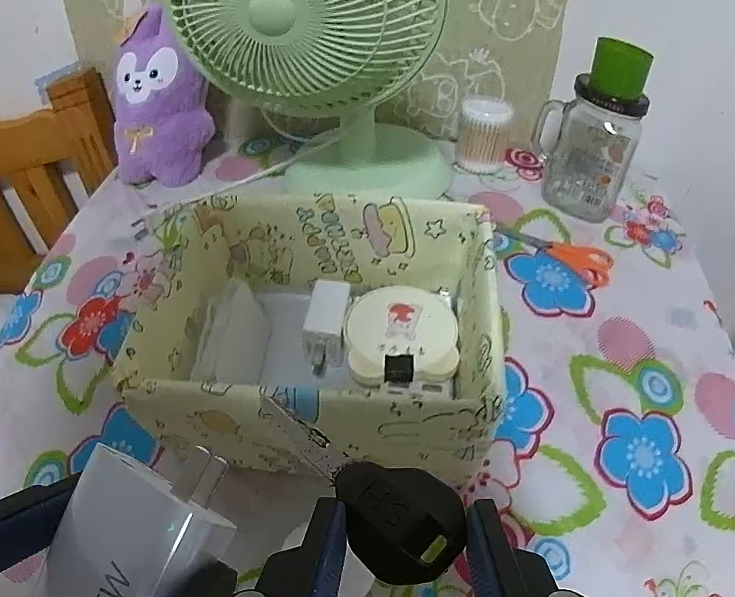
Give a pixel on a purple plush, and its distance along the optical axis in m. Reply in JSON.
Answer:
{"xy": [160, 100], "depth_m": 0.453}

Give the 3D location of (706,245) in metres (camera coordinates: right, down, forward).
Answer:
(0.517, -0.111, 0.596)

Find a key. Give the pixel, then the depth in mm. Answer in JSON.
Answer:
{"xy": [398, 518], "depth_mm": 112}

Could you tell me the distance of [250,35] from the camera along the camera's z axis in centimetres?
29.3

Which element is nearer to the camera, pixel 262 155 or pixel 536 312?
pixel 536 312

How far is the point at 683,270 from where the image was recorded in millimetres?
402

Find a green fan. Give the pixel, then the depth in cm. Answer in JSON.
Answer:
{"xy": [310, 15], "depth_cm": 27.3}

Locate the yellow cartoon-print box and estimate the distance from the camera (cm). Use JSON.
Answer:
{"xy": [318, 422], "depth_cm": 21.1}

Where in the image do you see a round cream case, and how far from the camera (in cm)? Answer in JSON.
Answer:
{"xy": [403, 330], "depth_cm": 30.2}

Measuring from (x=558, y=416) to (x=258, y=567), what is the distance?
0.721 feet

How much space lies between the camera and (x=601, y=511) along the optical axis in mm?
248

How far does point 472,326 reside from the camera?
25.8 cm

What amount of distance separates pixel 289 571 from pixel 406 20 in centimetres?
31.3

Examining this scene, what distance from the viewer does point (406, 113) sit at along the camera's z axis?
55.1cm

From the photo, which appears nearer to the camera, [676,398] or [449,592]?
[449,592]

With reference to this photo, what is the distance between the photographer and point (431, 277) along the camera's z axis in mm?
336

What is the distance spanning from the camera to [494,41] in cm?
46.4

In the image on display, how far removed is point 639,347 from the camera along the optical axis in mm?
336

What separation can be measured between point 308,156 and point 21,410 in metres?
0.375

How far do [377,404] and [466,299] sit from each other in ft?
0.372

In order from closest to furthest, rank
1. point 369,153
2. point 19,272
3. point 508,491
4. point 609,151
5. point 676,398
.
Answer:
point 508,491, point 676,398, point 609,151, point 369,153, point 19,272

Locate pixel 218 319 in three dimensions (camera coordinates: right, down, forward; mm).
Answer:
(-97, 11, 298)

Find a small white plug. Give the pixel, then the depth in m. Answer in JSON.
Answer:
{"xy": [325, 322], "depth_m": 0.304}
